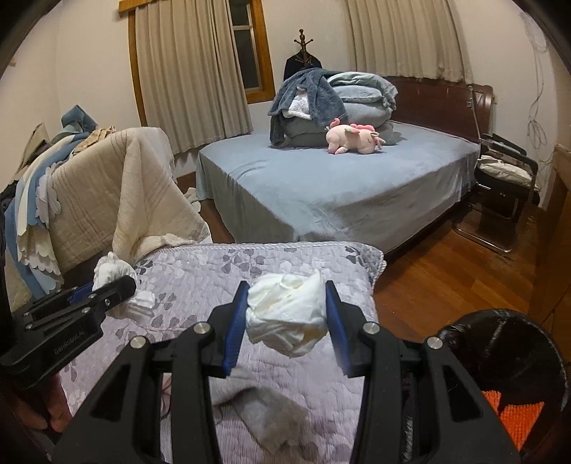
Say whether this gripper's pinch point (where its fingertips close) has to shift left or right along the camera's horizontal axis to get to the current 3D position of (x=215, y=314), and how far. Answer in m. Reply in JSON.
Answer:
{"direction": "left", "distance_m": 0.032}

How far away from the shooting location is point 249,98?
2.281m

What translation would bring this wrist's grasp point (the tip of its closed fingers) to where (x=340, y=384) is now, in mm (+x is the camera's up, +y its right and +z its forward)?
(-132, 59, 69)

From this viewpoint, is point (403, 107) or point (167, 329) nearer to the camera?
point (167, 329)

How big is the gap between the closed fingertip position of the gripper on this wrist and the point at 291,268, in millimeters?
242

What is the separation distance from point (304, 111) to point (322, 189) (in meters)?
0.761

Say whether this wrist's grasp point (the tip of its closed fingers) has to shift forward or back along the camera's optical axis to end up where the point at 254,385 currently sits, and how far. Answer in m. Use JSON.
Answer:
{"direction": "forward", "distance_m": 0.041}

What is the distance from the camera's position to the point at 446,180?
3.163 feet

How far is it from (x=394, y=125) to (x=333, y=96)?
1.053 m

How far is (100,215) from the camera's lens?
1.379 ft

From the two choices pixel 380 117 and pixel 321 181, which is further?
pixel 380 117

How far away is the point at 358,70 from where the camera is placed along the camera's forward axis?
206.5 cm

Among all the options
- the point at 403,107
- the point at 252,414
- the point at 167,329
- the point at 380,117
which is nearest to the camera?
the point at 252,414

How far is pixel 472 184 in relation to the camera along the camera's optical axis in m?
1.176

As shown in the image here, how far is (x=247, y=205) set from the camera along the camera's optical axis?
94.5cm

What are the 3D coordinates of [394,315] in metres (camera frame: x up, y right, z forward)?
(-0.332, 0.440, 0.772)

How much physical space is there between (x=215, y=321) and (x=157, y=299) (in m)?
0.341

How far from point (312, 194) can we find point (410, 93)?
6.938 ft

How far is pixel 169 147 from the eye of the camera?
1.640 metres

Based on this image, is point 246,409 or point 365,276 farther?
point 365,276

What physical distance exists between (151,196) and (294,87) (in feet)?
3.631

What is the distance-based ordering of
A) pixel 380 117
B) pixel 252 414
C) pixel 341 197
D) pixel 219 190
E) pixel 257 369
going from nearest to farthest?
pixel 252 414
pixel 257 369
pixel 341 197
pixel 380 117
pixel 219 190

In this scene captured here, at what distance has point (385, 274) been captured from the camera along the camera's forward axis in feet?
3.135

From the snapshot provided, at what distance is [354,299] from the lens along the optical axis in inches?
11.59

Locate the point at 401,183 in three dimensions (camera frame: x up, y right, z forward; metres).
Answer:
(0.201, 0.456, 0.770)

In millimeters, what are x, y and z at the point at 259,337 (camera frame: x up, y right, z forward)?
(-54, -15, 106)

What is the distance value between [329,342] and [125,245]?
449mm
